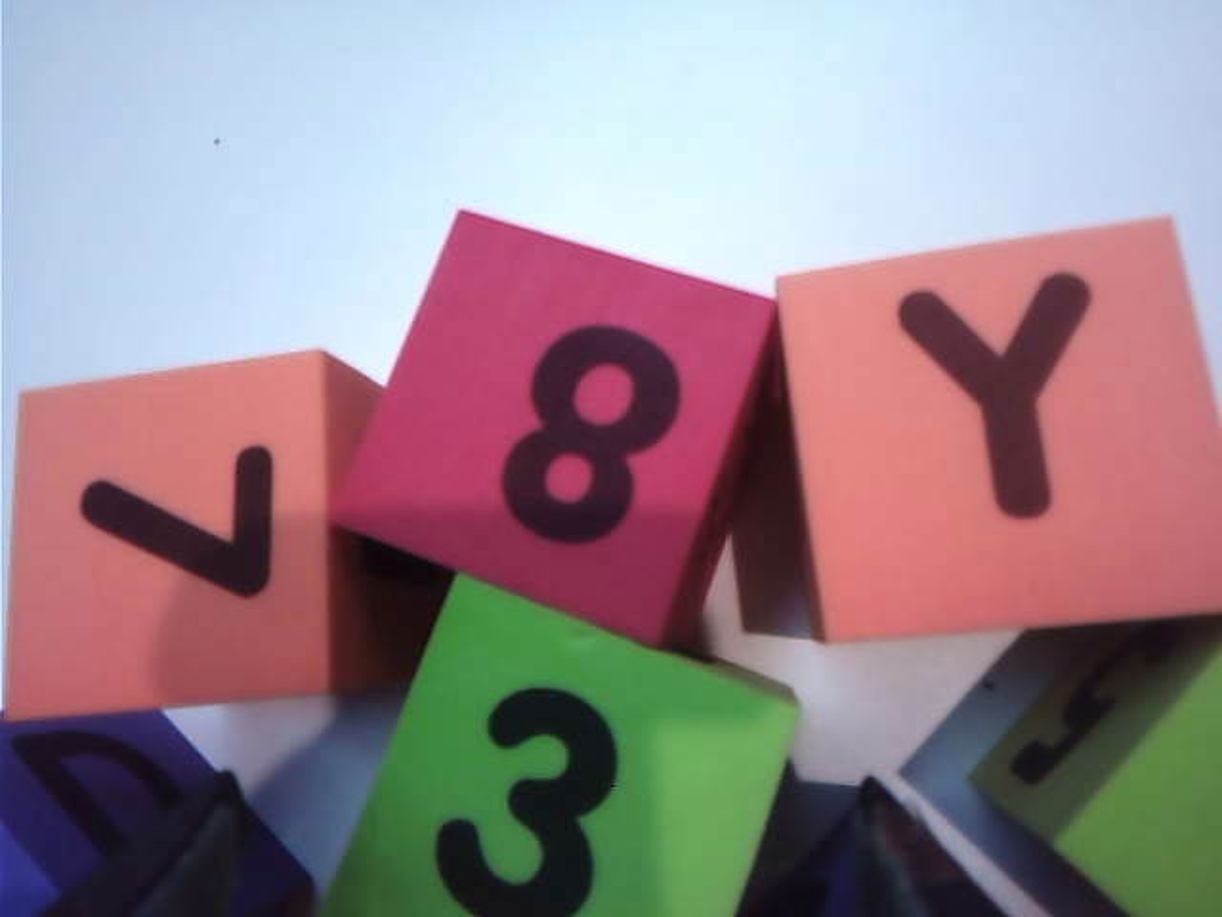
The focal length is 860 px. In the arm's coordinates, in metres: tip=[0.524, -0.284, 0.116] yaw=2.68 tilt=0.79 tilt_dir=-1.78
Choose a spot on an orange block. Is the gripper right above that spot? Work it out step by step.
Orange block: pixel (184, 574)
Spot straight below the gripper: (584, 791)
Offset right in the image ≈ -0.059 m
Offset up in the image ≈ 0.027 m
Image right, in the arm's axes = (cos(yaw), sin(yaw)) = (cos(2.68), sin(2.68)) = (-0.895, 0.445)
Image up, in the arm's axes = (-sin(yaw), cos(yaw)) = (-0.445, -0.895)
Move = offset right × image right + offset up × image up = -0.059 × (-0.895, 0.445) + 0.027 × (-0.445, -0.895) = (0.041, -0.050) m
Goal = tip + move = (0.524, -0.284) + (0.041, -0.050) = (0.565, -0.334) m
Length of the move = √(0.041² + (-0.050)²) = 0.065 m
Lined up (within 0.02 m)? 0.065 ≥ 0.02, so no
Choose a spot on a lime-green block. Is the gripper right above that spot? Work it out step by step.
Lime-green block: pixel (669, 746)
Spot straight below the gripper: (584, 791)
Offset right in the image ≈ 0.011 m
Offset up in the image ≈ 0.005 m
Image right, in the arm's axes = (cos(yaw), sin(yaw)) = (cos(2.68), sin(2.68)) = (-0.895, 0.445)
Image up, in the arm's axes = (-sin(yaw), cos(yaw)) = (-0.445, -0.895)
Move = offset right × image right + offset up × image up = 0.011 × (-0.895, 0.445) + 0.005 × (-0.445, -0.895) = (-0.012, 0.000) m
Goal = tip + move = (0.524, -0.284) + (-0.012, 0.000) = (0.512, -0.284) m
Length of the move = √((-0.012)² + 0.000²) = 0.012 m
Lined up (within 0.02 m)? 0.012 < 0.02, so yes
